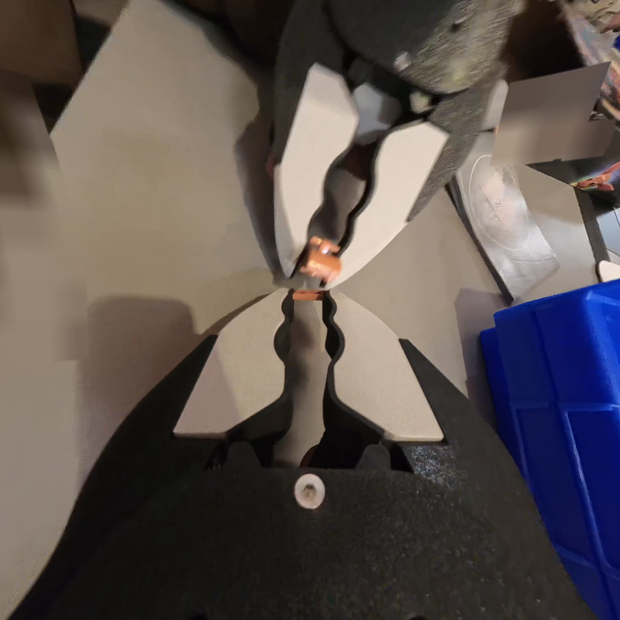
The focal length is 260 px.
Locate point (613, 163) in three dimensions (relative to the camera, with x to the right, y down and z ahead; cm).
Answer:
(40.8, -19.7, 35.0)

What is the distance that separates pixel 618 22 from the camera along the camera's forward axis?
1.467 metres

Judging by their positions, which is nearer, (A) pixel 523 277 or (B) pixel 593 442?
(B) pixel 593 442

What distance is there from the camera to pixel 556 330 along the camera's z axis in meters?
0.157

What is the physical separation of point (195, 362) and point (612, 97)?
1.866 feet

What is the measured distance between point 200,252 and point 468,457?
14.7cm

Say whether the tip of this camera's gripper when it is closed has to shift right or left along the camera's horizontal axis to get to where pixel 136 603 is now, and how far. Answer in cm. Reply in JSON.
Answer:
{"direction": "left", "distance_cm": 2.4}

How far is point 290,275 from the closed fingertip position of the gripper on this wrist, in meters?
0.015

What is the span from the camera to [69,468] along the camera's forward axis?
10.2 cm

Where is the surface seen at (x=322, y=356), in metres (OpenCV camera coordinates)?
(0.008, 0.028, 0.159)

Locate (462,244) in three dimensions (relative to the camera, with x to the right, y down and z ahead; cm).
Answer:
(14.6, -6.2, 24.8)

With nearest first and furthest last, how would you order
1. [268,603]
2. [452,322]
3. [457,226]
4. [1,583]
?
[268,603] → [1,583] → [452,322] → [457,226]

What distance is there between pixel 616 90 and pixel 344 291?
1.669 feet

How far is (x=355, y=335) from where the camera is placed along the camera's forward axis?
9.7cm

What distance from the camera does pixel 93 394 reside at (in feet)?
0.366

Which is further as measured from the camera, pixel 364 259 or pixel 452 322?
pixel 452 322

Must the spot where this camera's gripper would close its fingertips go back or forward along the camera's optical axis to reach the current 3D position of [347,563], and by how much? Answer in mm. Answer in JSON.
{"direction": "back", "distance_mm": 103}

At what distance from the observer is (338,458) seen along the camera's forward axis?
12.5 centimetres

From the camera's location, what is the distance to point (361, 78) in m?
0.111

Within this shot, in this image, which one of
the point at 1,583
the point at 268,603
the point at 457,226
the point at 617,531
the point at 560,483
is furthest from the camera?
the point at 457,226

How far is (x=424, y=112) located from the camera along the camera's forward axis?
11.9 centimetres

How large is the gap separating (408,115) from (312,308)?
110 millimetres

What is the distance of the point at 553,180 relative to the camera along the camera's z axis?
0.377 meters

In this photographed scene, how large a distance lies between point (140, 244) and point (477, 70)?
17.3cm

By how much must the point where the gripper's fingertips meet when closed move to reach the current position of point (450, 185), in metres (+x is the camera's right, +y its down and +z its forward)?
(0.138, -0.113, 0.109)

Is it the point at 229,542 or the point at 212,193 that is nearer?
the point at 229,542

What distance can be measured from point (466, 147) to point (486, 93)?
2.1cm
